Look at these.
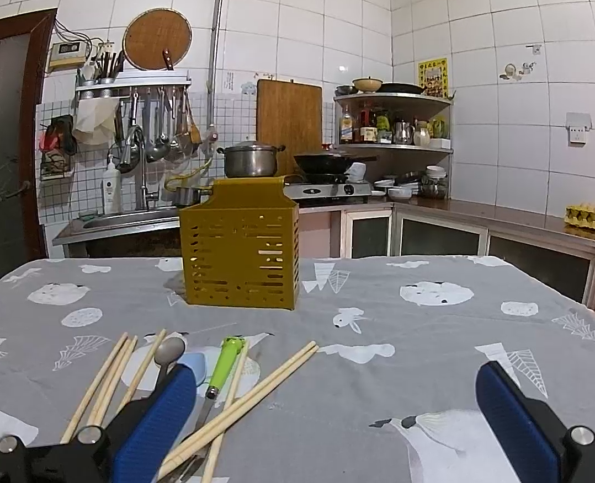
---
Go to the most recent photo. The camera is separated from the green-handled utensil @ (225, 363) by 0.3 meters.
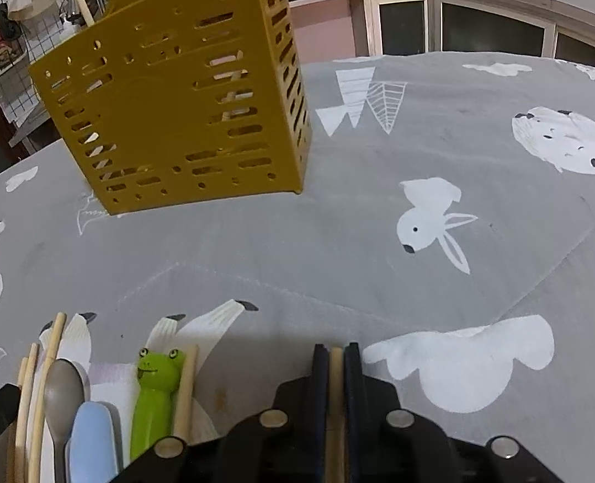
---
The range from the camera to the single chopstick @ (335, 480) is 0.1 meters.
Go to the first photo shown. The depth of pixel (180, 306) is 0.4 meters.
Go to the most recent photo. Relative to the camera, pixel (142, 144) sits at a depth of 0.2 meters.
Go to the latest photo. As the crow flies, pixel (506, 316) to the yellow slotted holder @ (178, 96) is 0.2 meters.
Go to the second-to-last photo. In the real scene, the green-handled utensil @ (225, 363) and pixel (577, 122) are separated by 1.9 meters, point to point.
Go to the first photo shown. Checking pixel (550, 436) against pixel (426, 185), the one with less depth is pixel (550, 436).
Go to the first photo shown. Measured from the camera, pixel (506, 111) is 1.6 meters away.
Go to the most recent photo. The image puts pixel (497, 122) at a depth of 0.2 meters.
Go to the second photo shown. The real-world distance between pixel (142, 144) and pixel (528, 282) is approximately 0.2 meters.
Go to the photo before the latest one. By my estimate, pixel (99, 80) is 1.3 meters from the camera.
